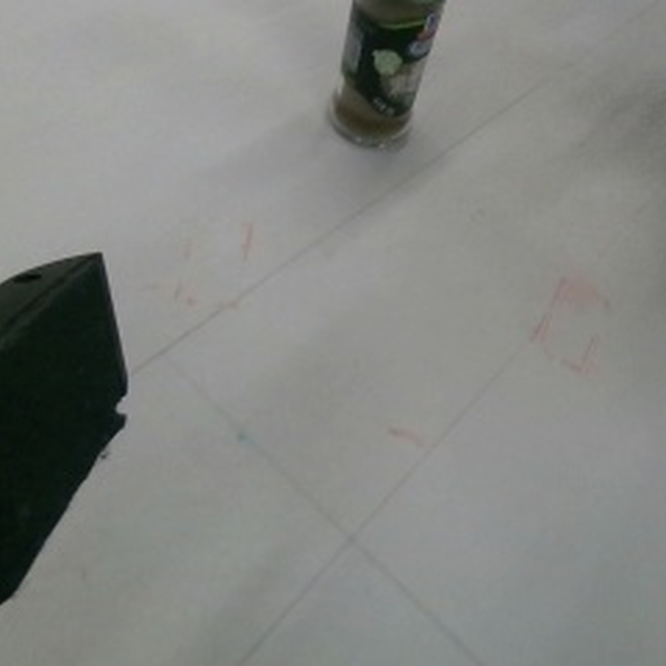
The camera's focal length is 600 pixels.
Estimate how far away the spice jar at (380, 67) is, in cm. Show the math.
Physical size ≈ 3.4 cm
Edges: (345, 58), (420, 77)
Size in pixels = √((420 − 345)² + (77 − 58)²) = 77 px
Distance = focal length × physical size ÷ size in pixels = 600 × 3.4 ÷ 77 = 26.5 cm
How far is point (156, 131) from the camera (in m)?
0.267
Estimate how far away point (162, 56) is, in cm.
29.3
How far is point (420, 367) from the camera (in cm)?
23.2
